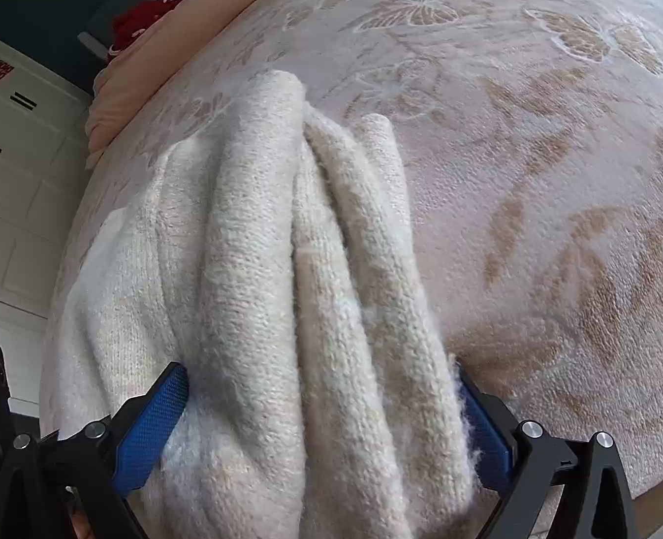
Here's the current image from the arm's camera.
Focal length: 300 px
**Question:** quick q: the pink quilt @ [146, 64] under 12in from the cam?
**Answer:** No

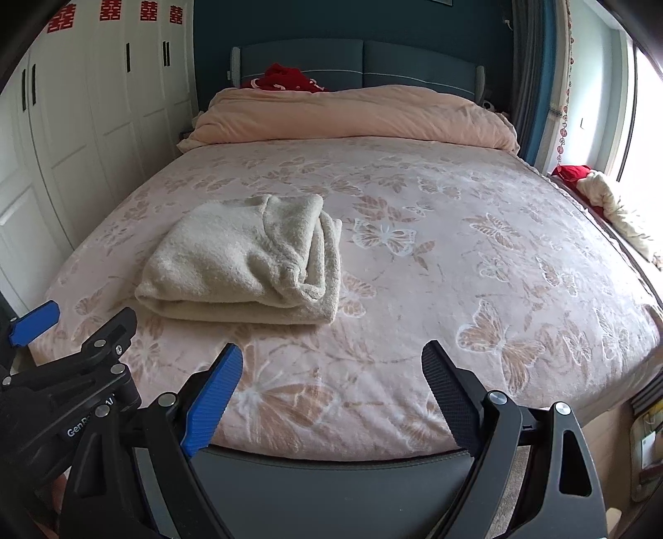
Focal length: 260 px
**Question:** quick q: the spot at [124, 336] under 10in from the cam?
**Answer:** Yes

